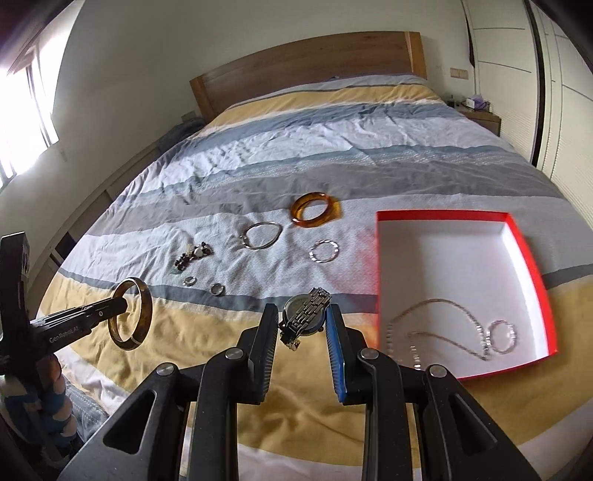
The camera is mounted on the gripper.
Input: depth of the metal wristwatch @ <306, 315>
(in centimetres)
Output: 11.5 cm or so.
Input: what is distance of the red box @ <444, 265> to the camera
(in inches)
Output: The depth is 9.5 in.
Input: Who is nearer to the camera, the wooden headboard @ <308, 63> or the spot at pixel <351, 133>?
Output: The nearer one is the spot at pixel <351, 133>.
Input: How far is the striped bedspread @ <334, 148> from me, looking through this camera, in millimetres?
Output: Around 567 mm.
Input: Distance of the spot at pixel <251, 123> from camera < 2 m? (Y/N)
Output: Y
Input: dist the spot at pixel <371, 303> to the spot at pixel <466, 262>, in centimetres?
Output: 13.9 cm
